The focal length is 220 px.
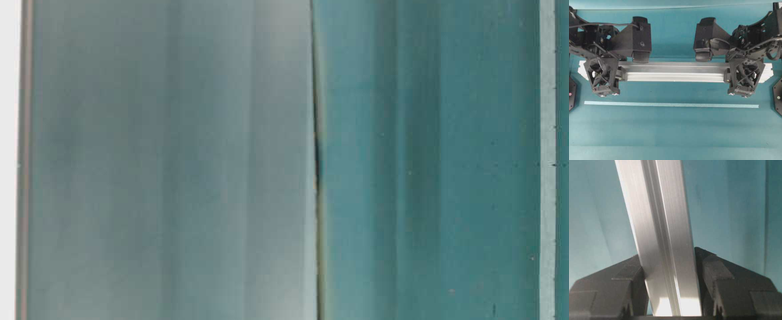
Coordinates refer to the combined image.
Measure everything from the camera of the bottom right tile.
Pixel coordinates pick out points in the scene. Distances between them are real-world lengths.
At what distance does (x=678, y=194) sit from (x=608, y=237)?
38.5 centimetres

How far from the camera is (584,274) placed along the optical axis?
508 mm

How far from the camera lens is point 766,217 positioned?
0.434 metres

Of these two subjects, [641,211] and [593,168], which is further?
[593,168]

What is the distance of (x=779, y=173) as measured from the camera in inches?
15.65

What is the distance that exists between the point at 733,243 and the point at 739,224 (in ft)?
0.140

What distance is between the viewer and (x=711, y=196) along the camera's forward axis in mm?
421

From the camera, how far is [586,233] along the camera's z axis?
0.461 meters

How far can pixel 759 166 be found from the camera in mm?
394

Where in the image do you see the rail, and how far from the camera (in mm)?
[655,209], 111 mm

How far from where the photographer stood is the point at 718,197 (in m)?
0.421

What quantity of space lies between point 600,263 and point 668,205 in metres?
0.422

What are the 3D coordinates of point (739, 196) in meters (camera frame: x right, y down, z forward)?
(0.123, -0.083, 0.418)

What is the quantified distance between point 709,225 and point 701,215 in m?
0.027

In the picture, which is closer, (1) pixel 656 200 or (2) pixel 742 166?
(1) pixel 656 200

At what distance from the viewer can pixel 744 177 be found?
1.322 ft

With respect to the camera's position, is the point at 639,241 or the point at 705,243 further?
the point at 705,243

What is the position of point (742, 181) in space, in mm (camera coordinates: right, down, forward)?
(125, -108, 406)
